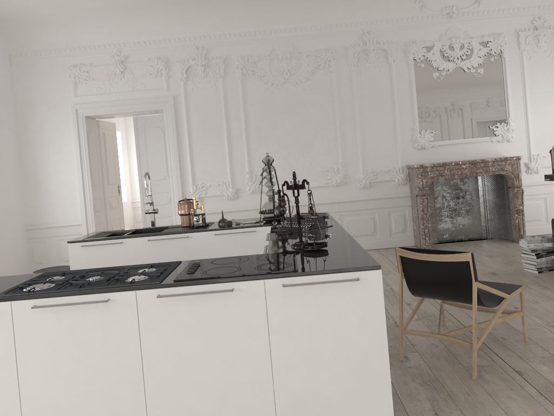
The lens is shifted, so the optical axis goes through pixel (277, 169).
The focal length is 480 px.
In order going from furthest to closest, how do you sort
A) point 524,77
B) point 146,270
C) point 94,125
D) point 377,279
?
point 94,125 → point 524,77 → point 146,270 → point 377,279

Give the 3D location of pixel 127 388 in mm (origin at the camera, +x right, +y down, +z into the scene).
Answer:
(-736, 1073, 2352)

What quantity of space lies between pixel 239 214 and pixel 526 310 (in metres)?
4.23

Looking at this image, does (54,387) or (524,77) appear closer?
(54,387)

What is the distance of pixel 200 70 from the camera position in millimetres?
7254

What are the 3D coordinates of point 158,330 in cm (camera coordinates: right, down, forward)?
(-58, 79, 235)

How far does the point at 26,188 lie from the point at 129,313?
590cm

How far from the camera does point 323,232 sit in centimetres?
360

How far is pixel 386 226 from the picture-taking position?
287 inches

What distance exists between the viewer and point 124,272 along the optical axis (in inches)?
106

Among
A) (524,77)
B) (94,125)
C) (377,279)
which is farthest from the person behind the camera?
(94,125)

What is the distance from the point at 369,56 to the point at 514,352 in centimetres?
498

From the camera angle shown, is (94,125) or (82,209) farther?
(94,125)

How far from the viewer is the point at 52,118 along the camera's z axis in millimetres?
7322

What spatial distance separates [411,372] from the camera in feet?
10.2

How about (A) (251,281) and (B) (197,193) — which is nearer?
(A) (251,281)

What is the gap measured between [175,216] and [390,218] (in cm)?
330

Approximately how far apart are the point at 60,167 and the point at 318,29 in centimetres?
447

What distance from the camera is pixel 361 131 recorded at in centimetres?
729

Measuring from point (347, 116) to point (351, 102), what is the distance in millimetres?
224

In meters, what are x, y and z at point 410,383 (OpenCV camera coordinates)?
(0.83, 1.32, 2.97)

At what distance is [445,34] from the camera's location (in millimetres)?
7268

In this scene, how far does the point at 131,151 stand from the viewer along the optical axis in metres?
12.6
